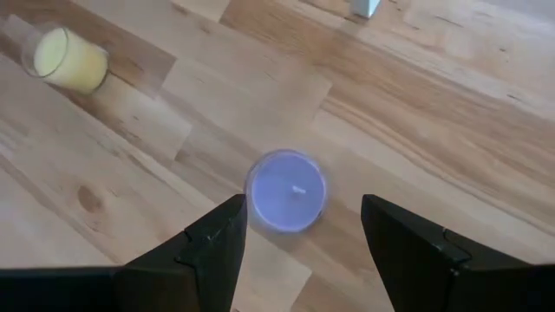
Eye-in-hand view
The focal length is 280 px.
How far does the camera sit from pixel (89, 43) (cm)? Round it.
26cm
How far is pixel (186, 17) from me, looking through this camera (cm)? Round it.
26cm
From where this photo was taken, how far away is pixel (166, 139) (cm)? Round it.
24cm
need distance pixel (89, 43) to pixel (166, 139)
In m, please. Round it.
0.12m
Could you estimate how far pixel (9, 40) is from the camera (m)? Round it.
0.31m
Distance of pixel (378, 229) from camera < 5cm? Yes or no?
no
